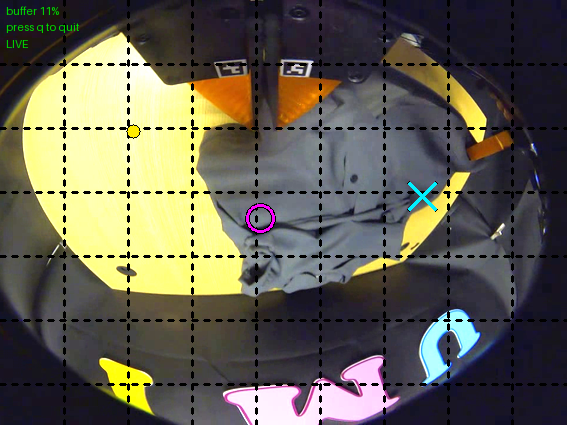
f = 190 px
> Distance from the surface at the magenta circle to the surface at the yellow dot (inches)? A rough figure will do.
Looks like 9 inches.
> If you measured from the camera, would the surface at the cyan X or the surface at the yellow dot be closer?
The surface at the yellow dot is closest.
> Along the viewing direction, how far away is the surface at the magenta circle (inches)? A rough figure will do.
12 inches from the camera.
